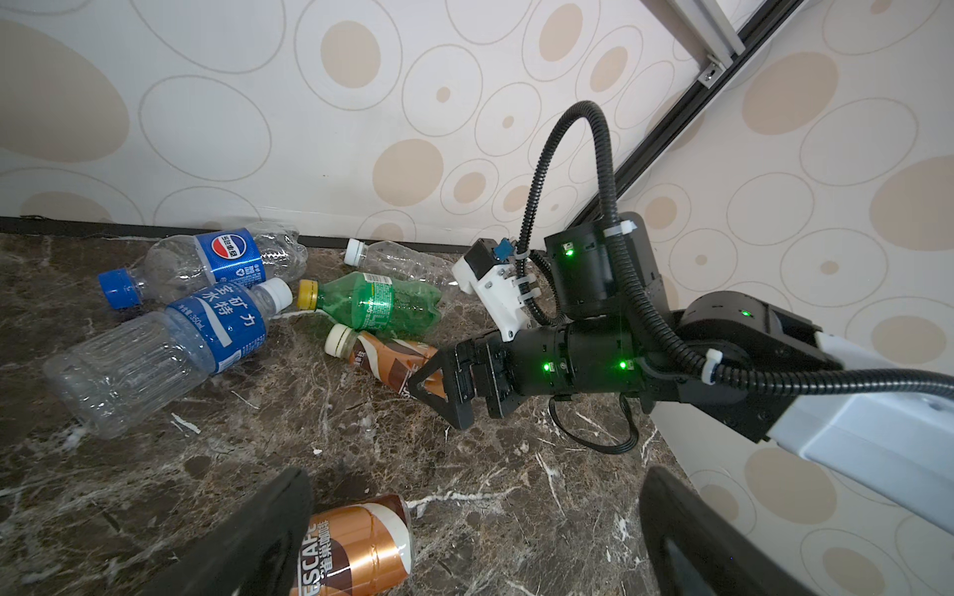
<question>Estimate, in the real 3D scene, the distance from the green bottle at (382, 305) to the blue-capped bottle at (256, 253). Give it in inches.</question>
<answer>Roughly 5.1 inches.</answer>
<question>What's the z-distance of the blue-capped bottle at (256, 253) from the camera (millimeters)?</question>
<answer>Roughly 329 millimeters.</answer>
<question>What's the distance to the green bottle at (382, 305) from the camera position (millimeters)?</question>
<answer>Roughly 369 millimeters.</answer>
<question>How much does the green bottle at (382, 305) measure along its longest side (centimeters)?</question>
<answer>Roughly 16.0 centimeters.</answer>
